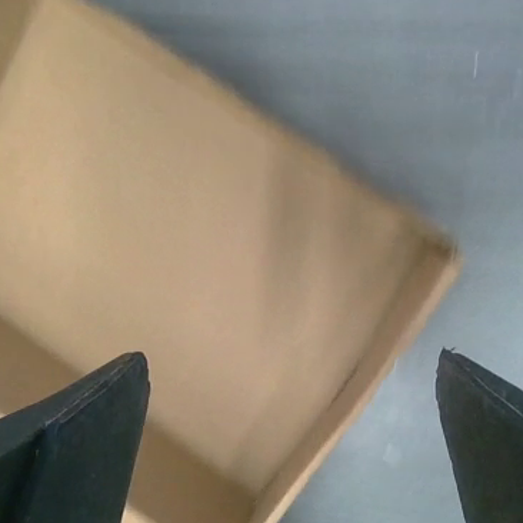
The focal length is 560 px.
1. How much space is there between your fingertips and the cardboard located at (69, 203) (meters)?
0.217 meters.
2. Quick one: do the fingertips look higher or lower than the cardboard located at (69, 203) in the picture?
Lower.
